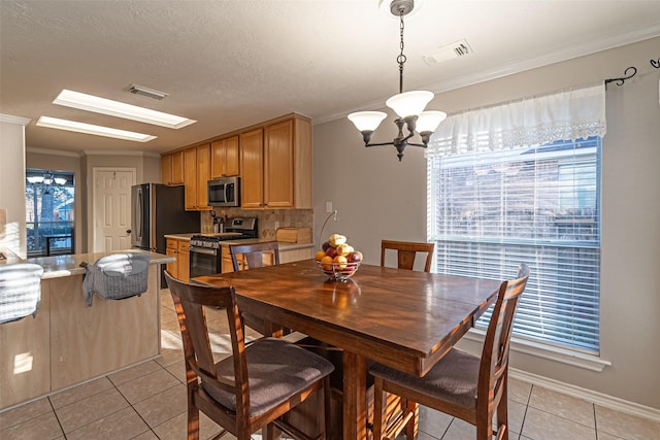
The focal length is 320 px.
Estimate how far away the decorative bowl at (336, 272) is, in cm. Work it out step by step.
Edges: (317, 263), (360, 264)
Real size ~ 23.6 cm
Apparent size = sqrt((360 - 317)**2 + (264 - 263)**2) = 43 px
Distance from the camera = focal length * real size / apparent size = 320 * 23.6 / 43 = 175.6 cm
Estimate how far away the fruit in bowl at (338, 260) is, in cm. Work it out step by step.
Edges: (323, 243), (354, 274)
Real size ~ 24.0 cm
Apparent size = sqrt((354 - 323)**2 + (274 - 243)**2) = 44 px
Distance from the camera = focal length * real size / apparent size = 320 * 24.0 / 44 = 174.5 cm
